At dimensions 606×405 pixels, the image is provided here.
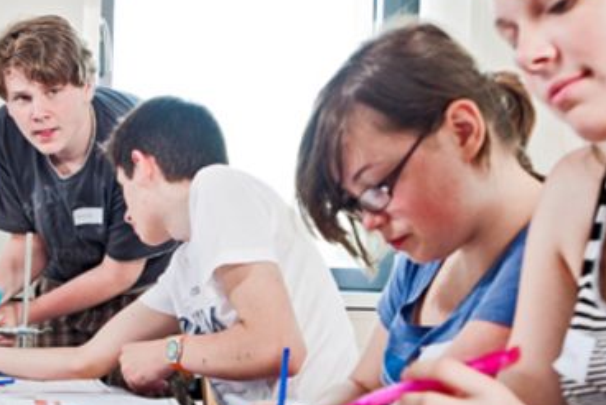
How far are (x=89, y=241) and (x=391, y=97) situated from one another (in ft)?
5.25

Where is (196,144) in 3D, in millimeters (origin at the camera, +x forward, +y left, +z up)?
(2429, 207, 114)

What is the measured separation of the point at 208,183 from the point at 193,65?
1458mm

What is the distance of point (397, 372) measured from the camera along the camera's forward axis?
5.50 feet

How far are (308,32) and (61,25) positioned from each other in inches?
39.8

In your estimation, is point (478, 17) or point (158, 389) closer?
point (158, 389)

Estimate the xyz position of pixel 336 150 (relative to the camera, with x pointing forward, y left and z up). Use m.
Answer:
(1.64, -0.04, 0.07)

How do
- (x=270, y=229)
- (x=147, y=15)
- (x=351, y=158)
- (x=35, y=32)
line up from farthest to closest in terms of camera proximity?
(x=147, y=15)
(x=35, y=32)
(x=270, y=229)
(x=351, y=158)

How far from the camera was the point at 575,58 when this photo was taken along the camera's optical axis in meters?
1.18

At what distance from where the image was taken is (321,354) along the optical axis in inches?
93.6

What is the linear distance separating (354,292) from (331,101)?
6.92ft

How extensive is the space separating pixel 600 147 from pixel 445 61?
38 cm

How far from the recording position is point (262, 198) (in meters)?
2.30

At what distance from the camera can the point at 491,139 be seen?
5.31ft

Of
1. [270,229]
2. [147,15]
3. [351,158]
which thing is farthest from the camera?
[147,15]

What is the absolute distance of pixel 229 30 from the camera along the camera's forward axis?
3.69 meters

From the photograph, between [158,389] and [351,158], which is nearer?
[351,158]

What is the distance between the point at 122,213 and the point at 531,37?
1912 millimetres

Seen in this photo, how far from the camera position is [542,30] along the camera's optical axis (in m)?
1.20

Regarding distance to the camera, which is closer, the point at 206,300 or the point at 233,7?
the point at 206,300

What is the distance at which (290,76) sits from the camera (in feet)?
12.4

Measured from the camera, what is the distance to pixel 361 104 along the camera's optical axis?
5.30 ft

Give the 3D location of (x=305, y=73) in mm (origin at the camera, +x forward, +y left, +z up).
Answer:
(3801, -8, 393)
